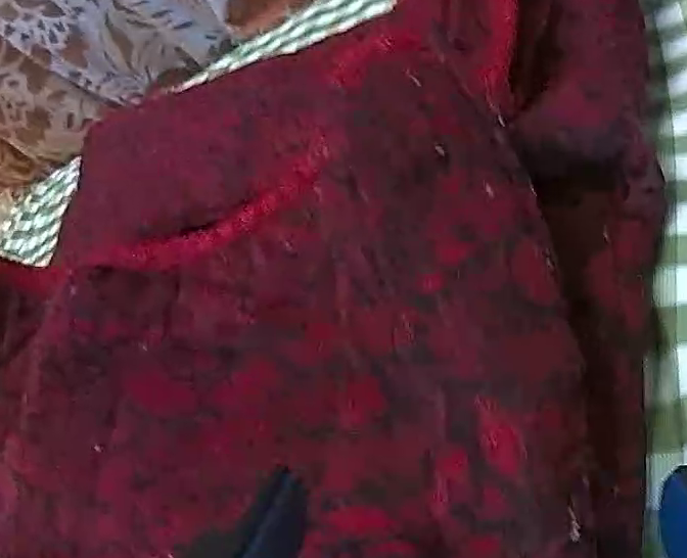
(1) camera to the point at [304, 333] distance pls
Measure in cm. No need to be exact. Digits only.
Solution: 21
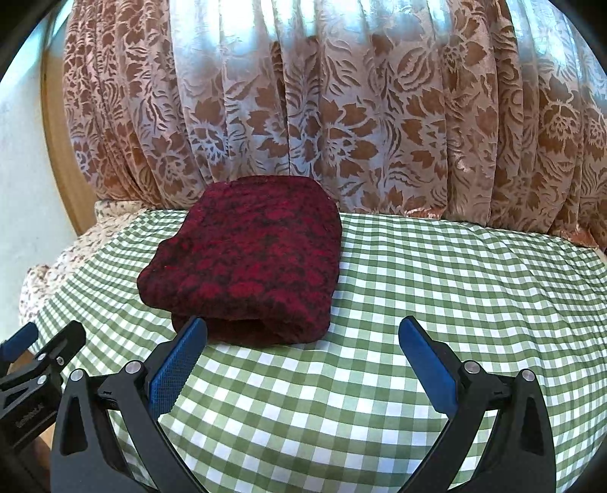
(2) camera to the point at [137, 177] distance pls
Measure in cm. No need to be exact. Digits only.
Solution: 54
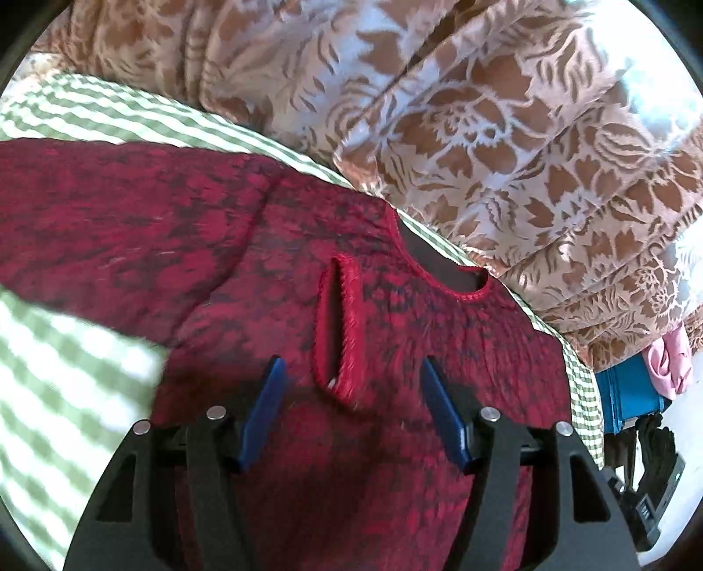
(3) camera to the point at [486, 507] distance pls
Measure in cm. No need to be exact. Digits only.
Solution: 4
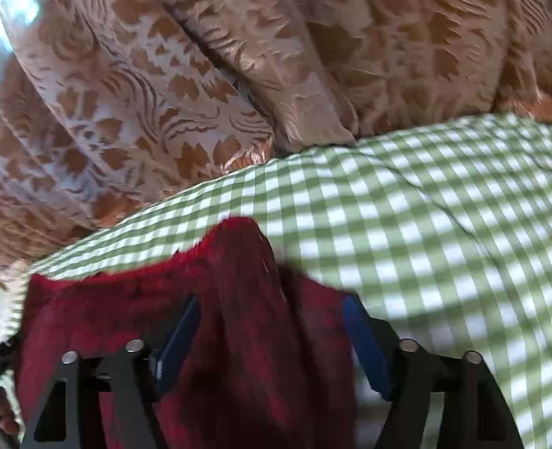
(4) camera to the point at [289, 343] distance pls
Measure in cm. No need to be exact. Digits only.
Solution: 13
